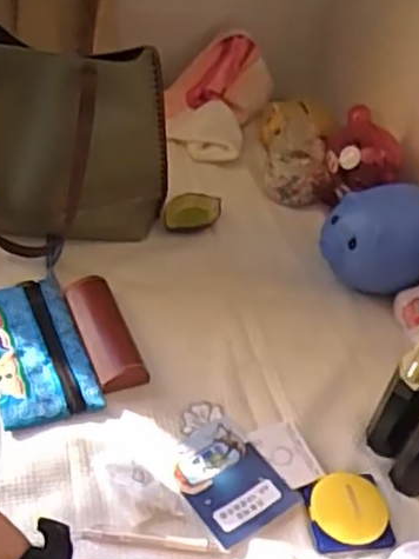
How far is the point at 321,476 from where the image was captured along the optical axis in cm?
80.8

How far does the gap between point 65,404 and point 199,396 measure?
0.154 metres

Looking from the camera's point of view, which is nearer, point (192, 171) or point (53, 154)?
point (53, 154)

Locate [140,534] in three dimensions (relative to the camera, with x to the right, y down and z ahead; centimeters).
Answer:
(-6.8, 25.4, 74.9)

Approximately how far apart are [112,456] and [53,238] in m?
0.320

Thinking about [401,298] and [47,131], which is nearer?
[47,131]

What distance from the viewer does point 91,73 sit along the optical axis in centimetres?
81.4

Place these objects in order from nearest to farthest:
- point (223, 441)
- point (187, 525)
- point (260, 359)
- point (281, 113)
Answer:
1. point (187, 525)
2. point (223, 441)
3. point (260, 359)
4. point (281, 113)

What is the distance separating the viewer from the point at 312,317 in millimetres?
990

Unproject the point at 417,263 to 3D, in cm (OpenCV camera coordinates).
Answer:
(25.2, -1.9, 96.1)

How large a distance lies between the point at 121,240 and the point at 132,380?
250 millimetres

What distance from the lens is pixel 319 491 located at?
31.38 inches

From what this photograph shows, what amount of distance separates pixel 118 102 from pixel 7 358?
0.316 metres

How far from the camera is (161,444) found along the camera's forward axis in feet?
2.732

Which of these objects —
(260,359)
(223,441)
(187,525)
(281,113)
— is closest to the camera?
(187,525)

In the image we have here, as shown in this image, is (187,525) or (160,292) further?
(160,292)

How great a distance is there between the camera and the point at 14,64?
81.8 cm

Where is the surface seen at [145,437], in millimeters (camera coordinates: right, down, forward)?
(-71, 174, 835)

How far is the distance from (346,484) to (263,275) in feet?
1.077

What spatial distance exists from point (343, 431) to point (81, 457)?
0.977 feet

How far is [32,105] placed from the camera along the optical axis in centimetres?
85.7

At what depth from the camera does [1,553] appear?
417 mm

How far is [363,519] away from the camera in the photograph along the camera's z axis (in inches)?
30.68
